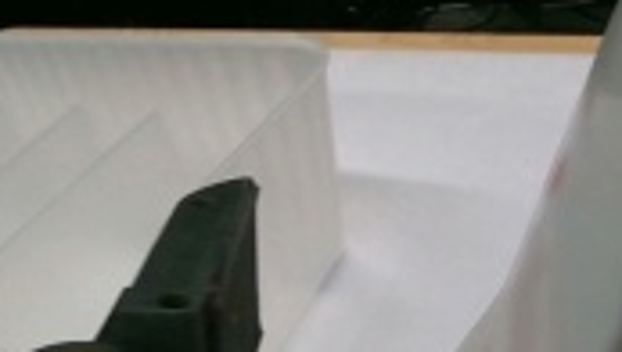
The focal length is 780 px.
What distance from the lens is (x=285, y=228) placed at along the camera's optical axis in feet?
0.904

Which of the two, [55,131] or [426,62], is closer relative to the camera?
[55,131]

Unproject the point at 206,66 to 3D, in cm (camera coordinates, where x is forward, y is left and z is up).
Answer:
(32.3, 4.2, 4.4)

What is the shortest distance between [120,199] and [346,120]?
14.4 cm

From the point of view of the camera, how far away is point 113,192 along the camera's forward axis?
0.319 meters

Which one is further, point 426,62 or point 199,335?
point 426,62

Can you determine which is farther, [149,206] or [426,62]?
[426,62]

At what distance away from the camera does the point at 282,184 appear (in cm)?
26.8

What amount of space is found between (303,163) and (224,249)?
194 millimetres

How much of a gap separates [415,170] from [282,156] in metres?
0.121

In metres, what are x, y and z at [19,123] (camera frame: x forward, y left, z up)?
(0.392, 0.144, 0.025)

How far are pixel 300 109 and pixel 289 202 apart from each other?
0.108ft

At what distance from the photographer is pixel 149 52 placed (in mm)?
336

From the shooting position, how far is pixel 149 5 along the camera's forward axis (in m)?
1.646

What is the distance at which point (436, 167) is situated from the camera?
0.368 metres

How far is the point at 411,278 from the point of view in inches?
12.16

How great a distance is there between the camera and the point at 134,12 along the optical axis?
163.7 cm
